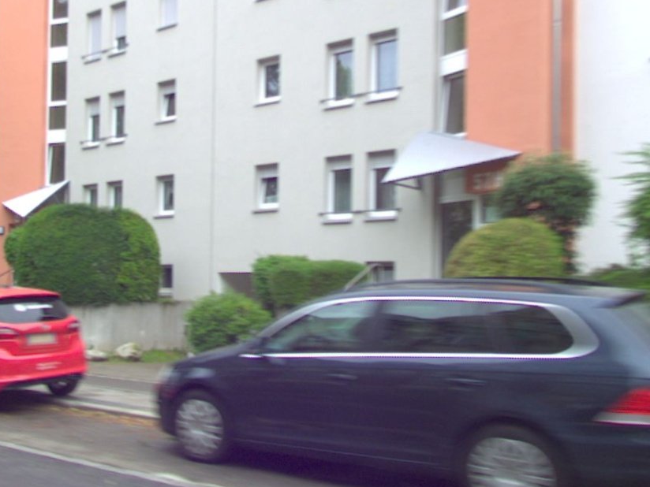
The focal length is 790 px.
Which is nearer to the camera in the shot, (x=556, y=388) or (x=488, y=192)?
(x=556, y=388)

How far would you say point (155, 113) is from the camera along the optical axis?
2228 cm

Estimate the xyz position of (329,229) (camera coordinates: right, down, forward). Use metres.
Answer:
(0.04, -0.31, 18.82)

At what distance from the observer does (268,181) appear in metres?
20.5

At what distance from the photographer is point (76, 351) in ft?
30.9

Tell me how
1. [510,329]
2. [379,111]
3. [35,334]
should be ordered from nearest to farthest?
[510,329] < [35,334] < [379,111]

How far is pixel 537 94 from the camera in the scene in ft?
50.5

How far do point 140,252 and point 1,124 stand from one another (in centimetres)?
929

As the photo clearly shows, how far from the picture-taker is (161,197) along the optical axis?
22.3 metres

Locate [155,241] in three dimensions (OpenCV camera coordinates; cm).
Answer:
(-438, -6, 1987)

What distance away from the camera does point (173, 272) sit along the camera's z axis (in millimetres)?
21541

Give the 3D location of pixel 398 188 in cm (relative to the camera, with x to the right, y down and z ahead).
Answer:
(157, -117, 1788)

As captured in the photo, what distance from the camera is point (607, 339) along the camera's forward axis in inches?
194

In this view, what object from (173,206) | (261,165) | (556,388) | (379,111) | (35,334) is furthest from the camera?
(173,206)

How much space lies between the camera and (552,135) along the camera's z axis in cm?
1576

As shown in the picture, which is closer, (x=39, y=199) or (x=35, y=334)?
(x=35, y=334)

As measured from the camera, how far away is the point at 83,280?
18376 mm

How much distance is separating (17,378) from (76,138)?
16868 millimetres

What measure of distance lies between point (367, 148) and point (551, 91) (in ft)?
14.0

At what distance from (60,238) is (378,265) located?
801 cm

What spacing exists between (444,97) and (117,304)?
8.97 metres

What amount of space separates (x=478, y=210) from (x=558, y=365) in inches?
470

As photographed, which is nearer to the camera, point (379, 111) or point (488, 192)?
point (488, 192)
